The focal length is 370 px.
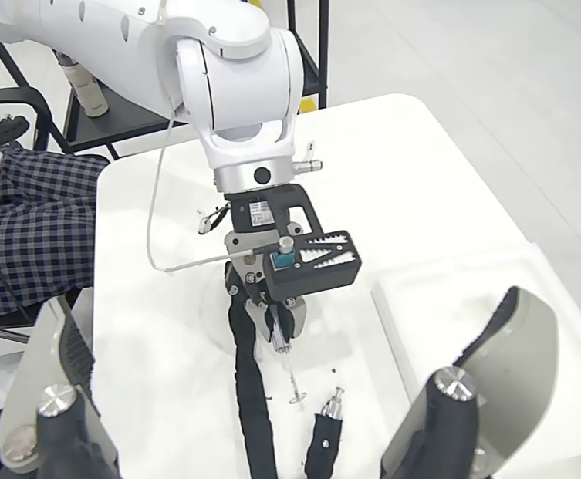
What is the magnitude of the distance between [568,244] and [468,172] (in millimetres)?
871

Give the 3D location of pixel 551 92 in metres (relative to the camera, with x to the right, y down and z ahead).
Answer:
(1.121, -0.637, 1.634)

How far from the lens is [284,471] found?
0.362 meters

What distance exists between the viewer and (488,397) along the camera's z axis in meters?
0.079

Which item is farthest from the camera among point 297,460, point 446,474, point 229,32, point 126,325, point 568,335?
point 126,325

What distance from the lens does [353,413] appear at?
394 millimetres

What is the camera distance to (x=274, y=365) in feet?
1.411

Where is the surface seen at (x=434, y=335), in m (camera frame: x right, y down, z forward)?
(0.161, 0.108, 0.412)

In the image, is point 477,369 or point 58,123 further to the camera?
point 58,123

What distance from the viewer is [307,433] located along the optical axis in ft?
1.258

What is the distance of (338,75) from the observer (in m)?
1.779

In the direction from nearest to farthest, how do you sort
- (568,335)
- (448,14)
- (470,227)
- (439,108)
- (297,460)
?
(297,460)
(568,335)
(470,227)
(439,108)
(448,14)

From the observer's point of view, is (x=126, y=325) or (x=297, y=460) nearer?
(x=297, y=460)

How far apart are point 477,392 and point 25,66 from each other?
9.335 ft

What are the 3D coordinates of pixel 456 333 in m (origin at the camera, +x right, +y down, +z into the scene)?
(0.187, 0.106, 0.413)

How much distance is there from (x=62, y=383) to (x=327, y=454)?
0.348 metres

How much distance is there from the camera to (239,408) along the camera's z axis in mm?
387

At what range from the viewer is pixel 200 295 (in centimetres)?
49.2

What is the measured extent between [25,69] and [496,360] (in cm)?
280.6

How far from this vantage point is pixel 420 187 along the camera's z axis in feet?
1.894

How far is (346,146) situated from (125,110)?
2.681 ft

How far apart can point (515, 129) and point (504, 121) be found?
6.1 cm

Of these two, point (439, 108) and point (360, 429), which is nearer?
point (360, 429)
